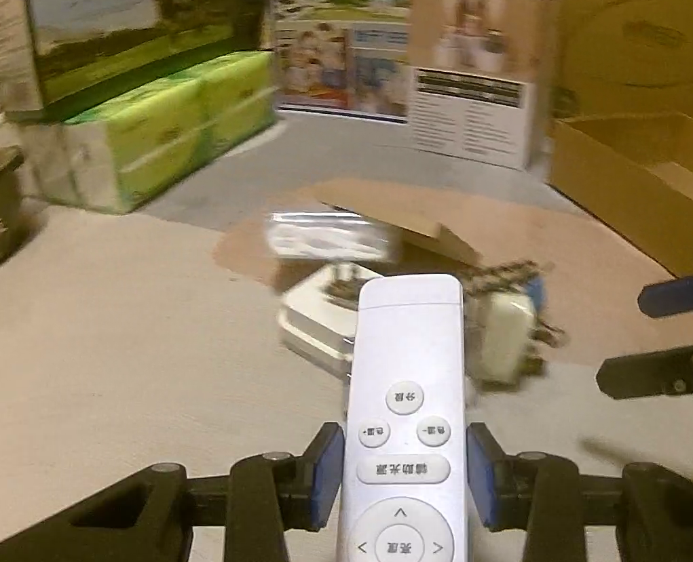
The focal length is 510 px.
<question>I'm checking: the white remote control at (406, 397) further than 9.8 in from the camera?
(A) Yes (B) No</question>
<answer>(B)</answer>
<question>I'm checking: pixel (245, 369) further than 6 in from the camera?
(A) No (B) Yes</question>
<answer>(B)</answer>
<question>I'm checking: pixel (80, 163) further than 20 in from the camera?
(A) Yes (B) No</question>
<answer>(B)</answer>
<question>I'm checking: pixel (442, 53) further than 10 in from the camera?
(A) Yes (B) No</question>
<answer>(A)</answer>
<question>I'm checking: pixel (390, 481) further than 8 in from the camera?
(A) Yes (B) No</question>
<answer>(B)</answer>
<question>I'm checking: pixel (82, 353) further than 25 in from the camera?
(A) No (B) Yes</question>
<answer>(A)</answer>
